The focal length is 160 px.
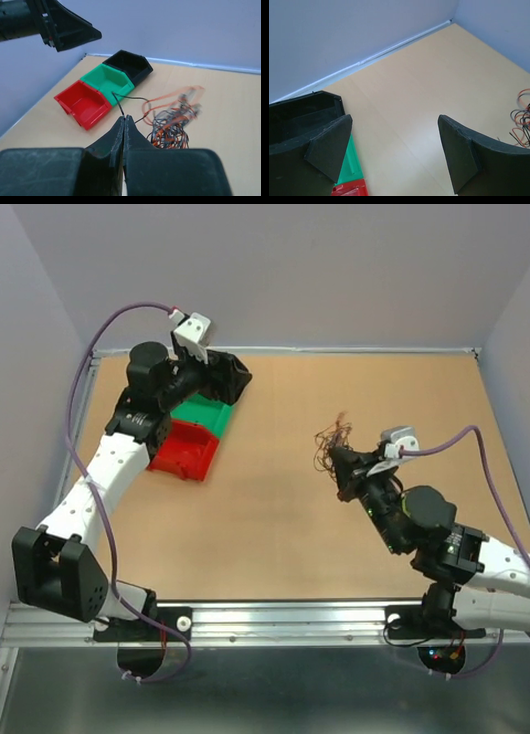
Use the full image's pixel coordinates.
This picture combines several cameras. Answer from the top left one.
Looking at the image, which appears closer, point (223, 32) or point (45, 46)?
point (223, 32)

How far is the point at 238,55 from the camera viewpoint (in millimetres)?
604

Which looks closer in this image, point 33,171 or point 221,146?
point 33,171

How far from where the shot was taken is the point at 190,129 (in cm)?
48.7

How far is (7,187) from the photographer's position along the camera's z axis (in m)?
0.030

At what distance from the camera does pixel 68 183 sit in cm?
3.0

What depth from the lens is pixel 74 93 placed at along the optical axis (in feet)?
2.043

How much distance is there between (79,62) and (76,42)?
0.646m

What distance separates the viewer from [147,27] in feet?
2.275

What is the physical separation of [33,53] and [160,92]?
0.563 m

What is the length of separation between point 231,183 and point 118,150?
41.9 centimetres

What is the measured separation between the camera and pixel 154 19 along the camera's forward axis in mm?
653

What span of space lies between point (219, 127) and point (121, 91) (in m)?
0.338

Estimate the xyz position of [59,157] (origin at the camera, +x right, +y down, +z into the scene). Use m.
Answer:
(-0.015, 0.012, 0.033)

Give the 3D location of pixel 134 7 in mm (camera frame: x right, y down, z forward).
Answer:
(12, -375, 655)

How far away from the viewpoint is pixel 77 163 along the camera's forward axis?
0.032m

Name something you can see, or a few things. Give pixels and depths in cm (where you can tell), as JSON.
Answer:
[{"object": "bins", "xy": [108, 81], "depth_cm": 71.1}, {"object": "cables", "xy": [173, 122]}]

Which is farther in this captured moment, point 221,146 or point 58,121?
point 58,121
